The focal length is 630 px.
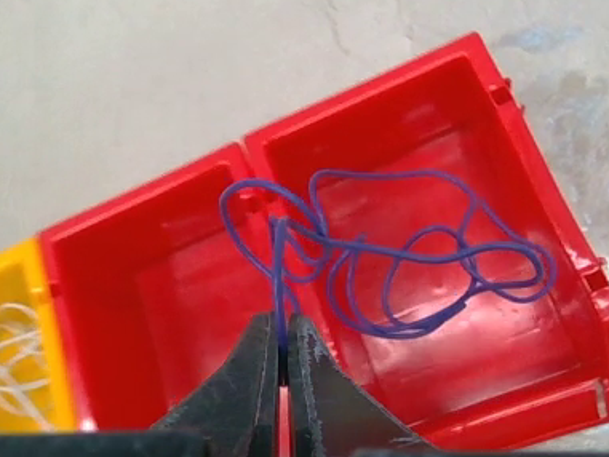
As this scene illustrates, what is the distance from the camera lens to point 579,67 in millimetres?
349

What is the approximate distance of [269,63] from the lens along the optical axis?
40.2 cm

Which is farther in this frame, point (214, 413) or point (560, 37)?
point (560, 37)

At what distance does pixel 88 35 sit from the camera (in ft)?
1.467

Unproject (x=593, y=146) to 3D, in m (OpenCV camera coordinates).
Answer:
(0.154, -0.044, 0.337)

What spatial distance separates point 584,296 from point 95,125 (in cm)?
32.3

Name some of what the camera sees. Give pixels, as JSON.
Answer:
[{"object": "purple cable", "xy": [406, 261]}]

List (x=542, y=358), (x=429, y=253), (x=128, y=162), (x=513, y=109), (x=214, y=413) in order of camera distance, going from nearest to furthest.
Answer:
(x=214, y=413), (x=513, y=109), (x=542, y=358), (x=429, y=253), (x=128, y=162)

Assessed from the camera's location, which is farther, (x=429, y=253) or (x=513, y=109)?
(x=429, y=253)

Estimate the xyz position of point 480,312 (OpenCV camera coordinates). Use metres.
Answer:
(0.092, 0.044, 0.329)

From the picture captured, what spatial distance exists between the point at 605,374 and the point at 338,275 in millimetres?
142

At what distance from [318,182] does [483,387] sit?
139 mm

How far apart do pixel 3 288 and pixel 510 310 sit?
273 mm

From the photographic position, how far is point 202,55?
1.369 ft

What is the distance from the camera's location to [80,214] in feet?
1.046

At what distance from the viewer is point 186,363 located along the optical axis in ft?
1.200

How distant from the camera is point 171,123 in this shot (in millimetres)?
411

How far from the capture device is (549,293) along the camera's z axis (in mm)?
321
